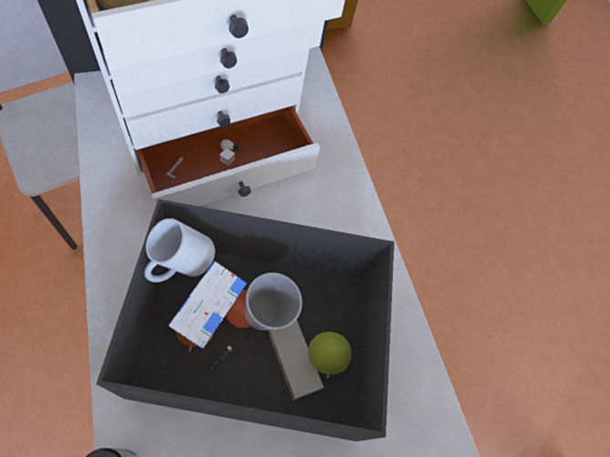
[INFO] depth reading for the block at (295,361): 77.7cm.
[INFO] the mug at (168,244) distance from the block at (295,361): 29.6cm.
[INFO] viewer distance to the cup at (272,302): 78.8cm.
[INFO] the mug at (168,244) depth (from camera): 73.7cm.
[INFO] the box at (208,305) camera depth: 68.3cm.
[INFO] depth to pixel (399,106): 242.6cm.
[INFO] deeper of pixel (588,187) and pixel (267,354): Pixel (588,187).
